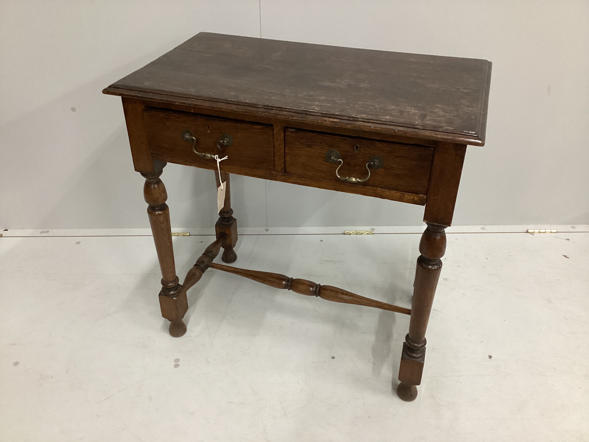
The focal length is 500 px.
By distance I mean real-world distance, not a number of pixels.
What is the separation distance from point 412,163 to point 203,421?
3.63ft

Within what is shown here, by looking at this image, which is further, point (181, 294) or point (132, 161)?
point (132, 161)

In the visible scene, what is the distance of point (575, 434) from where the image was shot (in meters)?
1.66

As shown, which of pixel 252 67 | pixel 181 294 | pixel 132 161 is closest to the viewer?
pixel 252 67

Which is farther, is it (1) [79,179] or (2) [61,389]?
(1) [79,179]

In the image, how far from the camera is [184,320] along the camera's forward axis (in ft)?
6.86

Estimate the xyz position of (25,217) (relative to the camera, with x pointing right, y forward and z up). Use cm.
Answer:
(-141, 262, 2)

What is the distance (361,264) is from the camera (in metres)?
2.41

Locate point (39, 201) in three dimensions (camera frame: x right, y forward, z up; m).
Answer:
(-1.32, 2.57, 0.10)

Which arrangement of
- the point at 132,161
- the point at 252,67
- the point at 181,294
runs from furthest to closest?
1. the point at 132,161
2. the point at 181,294
3. the point at 252,67

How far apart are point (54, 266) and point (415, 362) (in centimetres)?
174

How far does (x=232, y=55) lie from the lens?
177cm

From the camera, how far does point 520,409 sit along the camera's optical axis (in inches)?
68.5

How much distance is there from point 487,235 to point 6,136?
2.46 meters

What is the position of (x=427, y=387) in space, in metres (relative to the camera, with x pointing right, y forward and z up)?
(0.49, 1.83, -0.61)

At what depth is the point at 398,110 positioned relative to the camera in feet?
4.48

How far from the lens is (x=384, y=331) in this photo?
2055 mm

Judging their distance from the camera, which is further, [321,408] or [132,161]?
[132,161]

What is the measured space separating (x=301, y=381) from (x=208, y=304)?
0.57m

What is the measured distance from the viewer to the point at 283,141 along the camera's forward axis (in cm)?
147

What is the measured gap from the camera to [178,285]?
198 cm

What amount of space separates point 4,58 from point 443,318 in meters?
2.23

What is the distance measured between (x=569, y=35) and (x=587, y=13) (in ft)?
0.33
